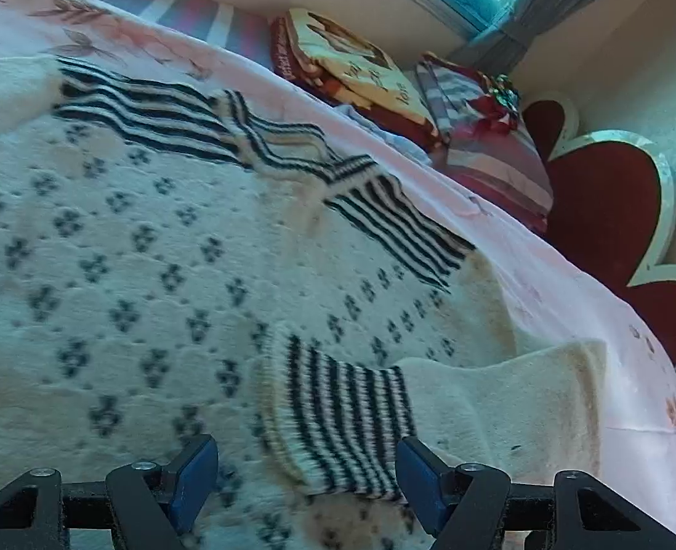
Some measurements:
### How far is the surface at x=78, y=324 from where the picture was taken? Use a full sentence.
From the lens, the surface at x=78, y=324 is about 0.5 ft away.

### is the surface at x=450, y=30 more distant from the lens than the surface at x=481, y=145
yep

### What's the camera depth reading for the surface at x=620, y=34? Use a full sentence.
From where the picture was taken, the surface at x=620, y=34 is about 5.6 ft away.

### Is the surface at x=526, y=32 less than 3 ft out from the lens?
nope

